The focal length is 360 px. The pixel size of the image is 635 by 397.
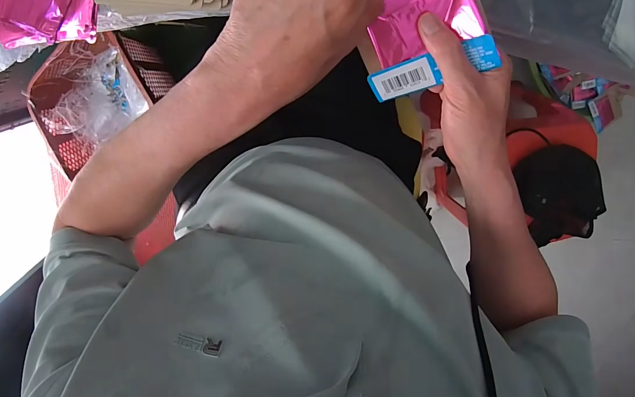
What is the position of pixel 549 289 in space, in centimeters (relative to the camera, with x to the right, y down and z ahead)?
(26.3, 10.9, 33.6)

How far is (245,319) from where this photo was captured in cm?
24.6

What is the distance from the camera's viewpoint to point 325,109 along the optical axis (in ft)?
1.618

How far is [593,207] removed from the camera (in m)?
0.651

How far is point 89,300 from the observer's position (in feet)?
0.780

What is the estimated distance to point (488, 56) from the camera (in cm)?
24.6

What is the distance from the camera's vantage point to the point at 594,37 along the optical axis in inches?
10.14

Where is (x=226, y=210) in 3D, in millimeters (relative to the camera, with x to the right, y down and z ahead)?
(-100, 14, 387)

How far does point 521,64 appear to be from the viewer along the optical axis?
101.4cm

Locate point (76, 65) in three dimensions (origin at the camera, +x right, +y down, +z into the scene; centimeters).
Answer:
(-72.7, -38.7, 84.0)

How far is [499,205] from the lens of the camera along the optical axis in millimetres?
295

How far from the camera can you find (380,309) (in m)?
0.254

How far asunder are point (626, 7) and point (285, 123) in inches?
18.40
